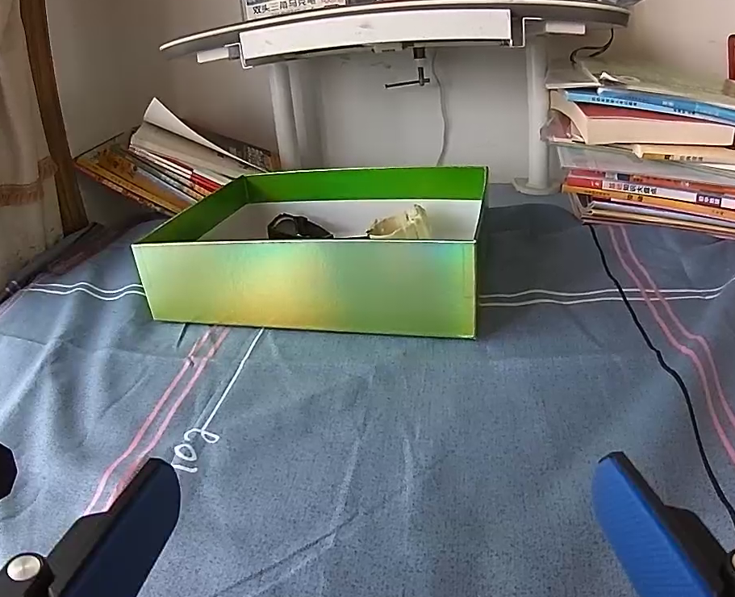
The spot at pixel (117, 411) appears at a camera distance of 30.4 centimetres.
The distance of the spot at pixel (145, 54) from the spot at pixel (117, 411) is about 64.8 centimetres.
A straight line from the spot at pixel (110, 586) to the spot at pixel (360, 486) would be 17.6 centimetres long.
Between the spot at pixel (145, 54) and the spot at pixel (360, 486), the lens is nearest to the spot at pixel (360, 486).
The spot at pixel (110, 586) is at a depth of 7.0 centimetres.
